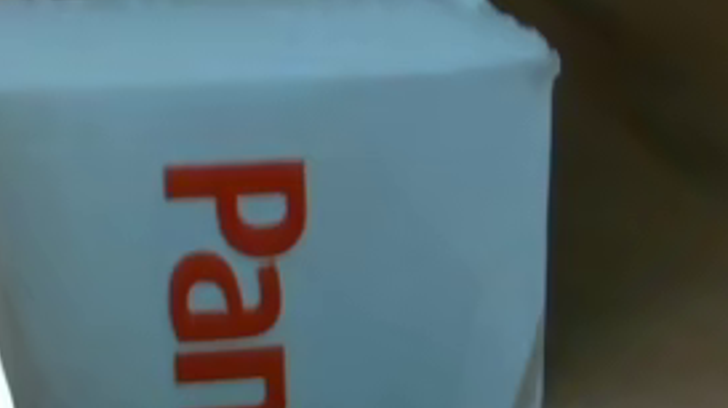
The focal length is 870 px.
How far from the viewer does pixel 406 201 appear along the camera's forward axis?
0.223ft

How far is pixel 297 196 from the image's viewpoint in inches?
2.58

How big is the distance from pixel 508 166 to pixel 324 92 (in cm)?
1.7

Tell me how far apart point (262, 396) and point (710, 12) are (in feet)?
0.214

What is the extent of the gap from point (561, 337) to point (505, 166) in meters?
0.043

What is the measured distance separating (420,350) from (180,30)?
3.3 centimetres

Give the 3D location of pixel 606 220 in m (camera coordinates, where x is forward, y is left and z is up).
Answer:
(0.104, -0.028, -0.002)

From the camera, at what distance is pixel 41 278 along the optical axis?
0.064 metres

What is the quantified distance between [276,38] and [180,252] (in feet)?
0.063

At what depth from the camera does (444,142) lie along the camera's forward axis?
6.8 centimetres

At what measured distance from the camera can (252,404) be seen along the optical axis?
0.223 feet

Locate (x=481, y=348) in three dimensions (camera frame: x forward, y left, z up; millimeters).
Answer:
(73, -9, -12)

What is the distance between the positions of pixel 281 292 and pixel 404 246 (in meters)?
0.010

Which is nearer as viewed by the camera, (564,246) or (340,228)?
(340,228)

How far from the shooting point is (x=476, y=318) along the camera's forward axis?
0.237ft

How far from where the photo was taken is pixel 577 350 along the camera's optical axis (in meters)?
0.109

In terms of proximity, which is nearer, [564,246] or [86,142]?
[86,142]

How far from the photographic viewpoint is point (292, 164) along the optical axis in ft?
0.213

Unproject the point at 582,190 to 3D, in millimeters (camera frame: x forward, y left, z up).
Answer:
(102, -25, 2)

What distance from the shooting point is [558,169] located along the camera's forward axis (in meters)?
0.100
